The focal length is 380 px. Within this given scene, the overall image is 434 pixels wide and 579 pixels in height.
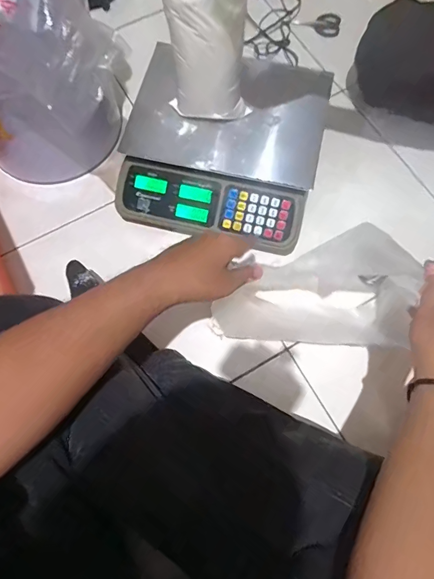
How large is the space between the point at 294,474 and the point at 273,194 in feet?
1.364

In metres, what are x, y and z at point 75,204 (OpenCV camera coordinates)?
(-0.272, -0.163, 0.726)

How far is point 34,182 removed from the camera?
71.9cm

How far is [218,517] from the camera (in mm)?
415

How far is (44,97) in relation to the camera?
1.566 feet

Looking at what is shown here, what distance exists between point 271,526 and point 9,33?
1.947ft

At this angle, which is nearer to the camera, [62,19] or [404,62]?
[62,19]

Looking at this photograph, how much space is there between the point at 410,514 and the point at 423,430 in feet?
0.246

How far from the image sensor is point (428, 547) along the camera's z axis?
11.76 inches

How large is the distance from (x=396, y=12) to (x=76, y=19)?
0.554 metres

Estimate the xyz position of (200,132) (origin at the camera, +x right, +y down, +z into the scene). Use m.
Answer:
(-0.028, -0.263, 0.631)

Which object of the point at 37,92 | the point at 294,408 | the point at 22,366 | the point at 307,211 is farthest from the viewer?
the point at 307,211

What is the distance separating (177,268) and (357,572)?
0.325 metres

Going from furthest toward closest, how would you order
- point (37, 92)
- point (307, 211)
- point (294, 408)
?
point (307, 211) → point (294, 408) → point (37, 92)

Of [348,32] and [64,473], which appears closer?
[64,473]

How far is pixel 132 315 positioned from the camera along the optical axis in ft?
1.267

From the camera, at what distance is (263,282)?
659mm

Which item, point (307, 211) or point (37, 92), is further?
point (307, 211)

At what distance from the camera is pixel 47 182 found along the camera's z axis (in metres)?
0.721

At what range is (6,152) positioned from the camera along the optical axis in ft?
2.091

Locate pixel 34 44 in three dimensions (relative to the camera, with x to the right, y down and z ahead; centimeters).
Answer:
(-20.1, -27.0, 41.6)

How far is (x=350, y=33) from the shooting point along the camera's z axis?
84.3 cm

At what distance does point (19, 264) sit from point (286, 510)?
59.5 cm
